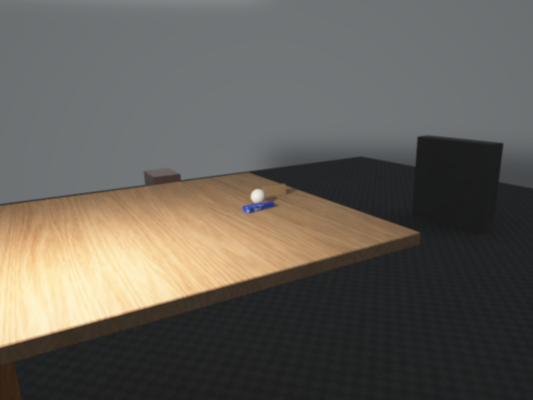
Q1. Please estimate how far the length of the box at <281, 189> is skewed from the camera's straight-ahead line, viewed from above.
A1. 79°

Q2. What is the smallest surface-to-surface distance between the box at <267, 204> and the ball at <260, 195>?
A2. 0.8 cm

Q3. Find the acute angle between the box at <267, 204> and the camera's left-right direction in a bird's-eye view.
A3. 39°

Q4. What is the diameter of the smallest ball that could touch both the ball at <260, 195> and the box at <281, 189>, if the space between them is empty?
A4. 6.1 cm

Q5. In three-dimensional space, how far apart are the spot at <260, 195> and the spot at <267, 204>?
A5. 4.3 cm

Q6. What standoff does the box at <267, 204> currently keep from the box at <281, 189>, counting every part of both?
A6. 9.7 cm

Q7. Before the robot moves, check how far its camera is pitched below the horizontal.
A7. 15°

